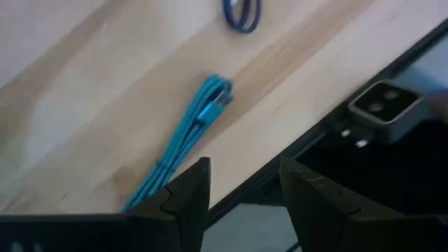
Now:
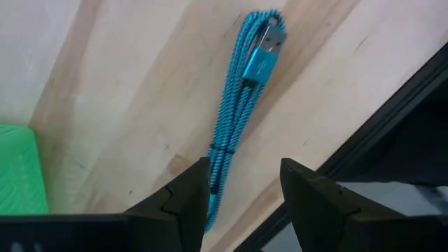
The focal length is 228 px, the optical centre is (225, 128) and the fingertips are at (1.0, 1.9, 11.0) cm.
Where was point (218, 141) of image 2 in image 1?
[165, 160]
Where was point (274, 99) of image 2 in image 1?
[209, 138]
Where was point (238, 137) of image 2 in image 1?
[181, 160]
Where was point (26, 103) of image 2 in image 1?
out of view
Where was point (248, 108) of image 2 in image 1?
[193, 141]
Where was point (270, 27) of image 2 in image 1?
[224, 91]
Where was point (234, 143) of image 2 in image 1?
[177, 164]
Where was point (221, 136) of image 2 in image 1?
[169, 157]
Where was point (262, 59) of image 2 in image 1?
[211, 110]
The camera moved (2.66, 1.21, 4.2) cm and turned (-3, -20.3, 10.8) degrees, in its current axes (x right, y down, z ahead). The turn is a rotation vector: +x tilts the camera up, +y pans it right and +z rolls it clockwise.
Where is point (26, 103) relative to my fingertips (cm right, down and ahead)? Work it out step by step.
Same point in image 1: out of view, so can't triangulate
Depth ≈ 14.1 cm
Right of the camera ≈ -12.5 cm
Down from the camera ≈ -1.5 cm
From the fingertips = (right, down, depth) - fingertips = (-12.5, -1.5, 14.1) - (1.0, 1.9, 11.0) = (-13.5, -3.4, 3.1) cm
Between the fingers? no
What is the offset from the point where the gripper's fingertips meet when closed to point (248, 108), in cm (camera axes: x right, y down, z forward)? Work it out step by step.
Same point in image 1: (193, 141)
Lens distortion: small
Corrected for the turn = (193, 141) rotated by (3, 20.3, -10.8) degrees = (276, 127)
Parallax in x = 276 - 248 = 28 px
Pixels from centre = 276 - 225 = 51 px
Depth = (focal length × move right - pixels from centre × move ahead) / parallax = (228 × 2.66 - 51 × 4.2) / 28 = (606.48 - 214.2) / 28 = 392.28 / 28 = 14.0 cm
Right of the camera = (x - centre x) × depth / focal length = (248 - 225) × 14.0 / 228 = 1.4 cm
Down from the camera = (y - centre y) × depth / focal length = (108 - 128) × 14.0 / 228 = -1.2 cm
From the fingertips = (right, down, depth) - fingertips = (1.4, -1.2, 14.0) - (1.0, 1.9, 11.0) = (0.4, -3.1, 3.0) cm
Between the fingers? no
